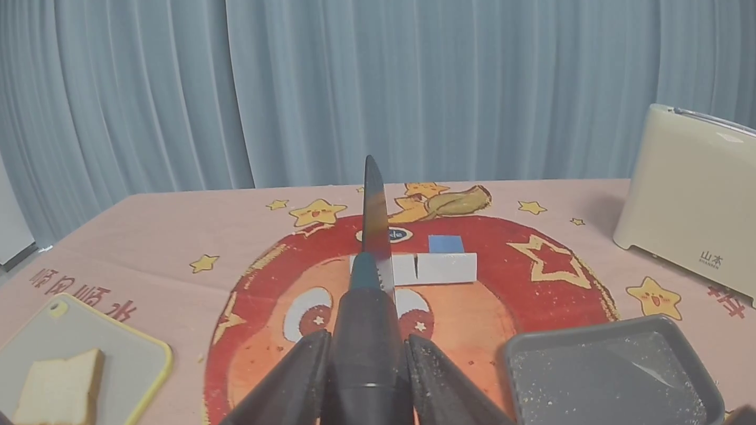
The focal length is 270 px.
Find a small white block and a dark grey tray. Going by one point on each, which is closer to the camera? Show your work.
Small white block: at (435, 268), depth ~ 23.8 cm
Dark grey tray: at (576, 380), depth ~ 13.1 cm
Comparison: 13.1 < 23.8
Answer: dark grey tray
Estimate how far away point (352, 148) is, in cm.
97.4
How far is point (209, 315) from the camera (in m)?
0.22
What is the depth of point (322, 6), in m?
0.80
